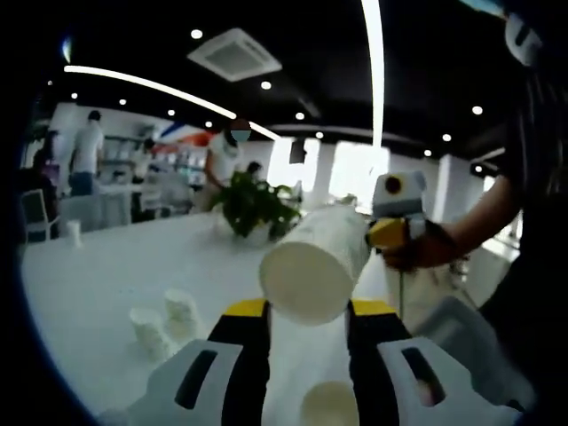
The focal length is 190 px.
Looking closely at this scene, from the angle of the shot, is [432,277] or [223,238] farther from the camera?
[432,277]

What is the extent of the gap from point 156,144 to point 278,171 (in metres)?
3.796

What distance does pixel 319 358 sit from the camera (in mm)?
271

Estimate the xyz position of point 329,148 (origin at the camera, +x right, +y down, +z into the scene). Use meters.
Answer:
(0.786, -2.054, 5.339)

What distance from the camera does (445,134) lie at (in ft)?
10.200

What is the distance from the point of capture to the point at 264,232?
2.606 feet

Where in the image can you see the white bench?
[98, 284]

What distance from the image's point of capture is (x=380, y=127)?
3.283 metres

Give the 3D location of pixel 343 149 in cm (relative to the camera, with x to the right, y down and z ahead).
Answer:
(115.9, -198.9, 519.5)

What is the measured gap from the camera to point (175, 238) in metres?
0.679

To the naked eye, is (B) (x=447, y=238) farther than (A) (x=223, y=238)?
No

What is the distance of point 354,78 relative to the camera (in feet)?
7.639

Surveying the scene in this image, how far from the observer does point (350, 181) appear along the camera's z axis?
17.056ft

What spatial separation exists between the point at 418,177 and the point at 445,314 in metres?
0.278

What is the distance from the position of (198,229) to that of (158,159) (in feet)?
14.730

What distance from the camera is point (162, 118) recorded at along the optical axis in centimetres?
350.8

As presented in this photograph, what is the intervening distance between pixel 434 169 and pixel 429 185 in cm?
48.7

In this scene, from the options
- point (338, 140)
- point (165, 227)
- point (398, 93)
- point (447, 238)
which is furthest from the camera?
point (338, 140)
